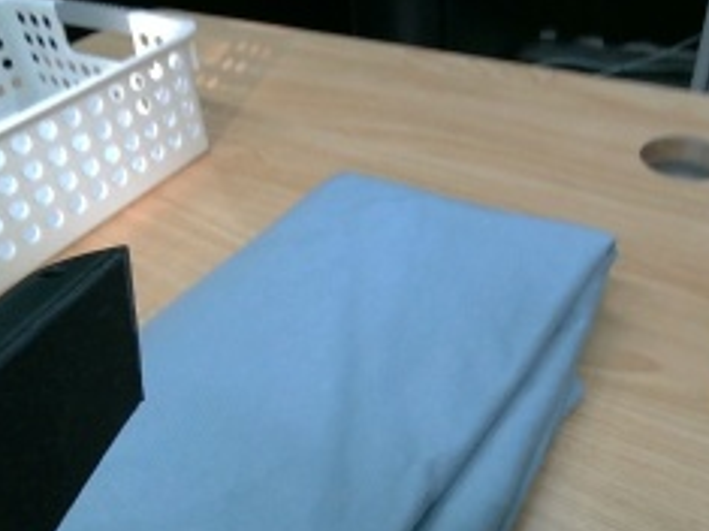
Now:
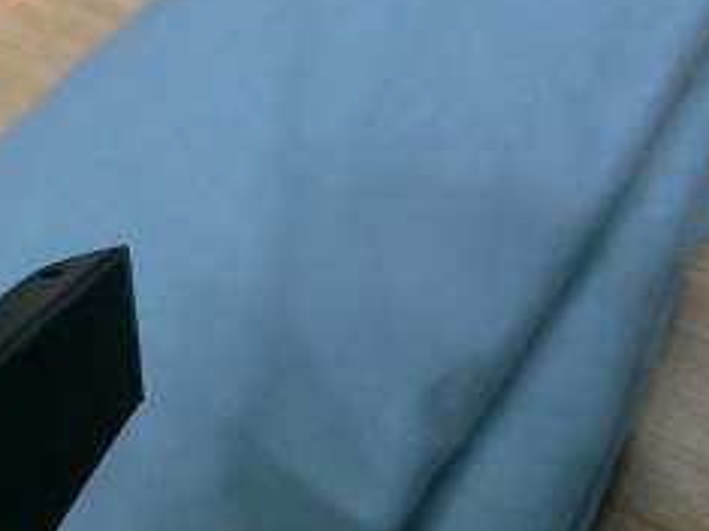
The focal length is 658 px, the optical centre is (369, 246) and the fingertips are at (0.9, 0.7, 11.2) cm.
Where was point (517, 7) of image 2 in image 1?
[472, 277]
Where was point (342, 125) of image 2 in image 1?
[377, 333]
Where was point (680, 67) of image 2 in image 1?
[555, 319]
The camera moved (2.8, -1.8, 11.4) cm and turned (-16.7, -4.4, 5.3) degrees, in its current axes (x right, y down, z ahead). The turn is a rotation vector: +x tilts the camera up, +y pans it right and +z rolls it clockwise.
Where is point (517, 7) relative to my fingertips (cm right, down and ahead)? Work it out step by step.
Match in image 1: (472, 277)
Lens distortion: small
With the camera's turn undone = (472, 277) rotated by (16.7, 4.4, -5.3) degrees = (522, 68)
Parallax in y = 68 - 7 = 61 px
Pixels from centre = 68 - 246 = -178 px
Depth = (focal length * move down - pixels from centre * move ahead) / parallax = (658 * (-1.8) - (-178) * 11.4) / 61 = (-1184.4 - (-2029.2)) / 61 = 844.8 / 61 = 13.8 cm
Right of the camera = (x - centre x) * depth / focal length = (517 - 369) * 13.8 / 658 = 3.1 cm
Down from the camera = (y - centre y) * depth / focal length = (7 - 246) * 13.8 / 658 = -5.0 cm
From the fingertips = (right, down, depth) - fingertips = (3.1, -5.0, 13.8) - (0.9, 0.7, 11.2) = (2.2, -5.7, 2.6) cm
Between the fingers? no
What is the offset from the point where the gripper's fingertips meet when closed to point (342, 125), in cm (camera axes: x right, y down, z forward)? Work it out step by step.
Match in image 1: (377, 333)
Lens distortion: small
With the camera's turn undone = (377, 333) rotated by (16.7, 4.4, -5.3) degrees = (427, 136)
Parallax in x = 427 - 342 = 85 px
Pixels from centre = 427 - 369 = 58 px
Depth = (focal length * move right - pixels from centre * move ahead) / parallax = (658 * 2.8 - 58 * 11.4) / 85 = (1842.4 - 661.2) / 85 = 1181.2 / 85 = 13.9 cm
Right of the camera = (x - centre x) * depth / focal length = (342 - 369) * 13.9 / 658 = -0.6 cm
Down from the camera = (y - centre y) * depth / focal length = (125 - 246) * 13.9 / 658 = -2.6 cm
From the fingertips = (right, down, depth) - fingertips = (-0.6, -2.6, 13.9) - (0.9, 0.7, 11.2) = (-1.5, -3.3, 2.7) cm
Between the fingers? no
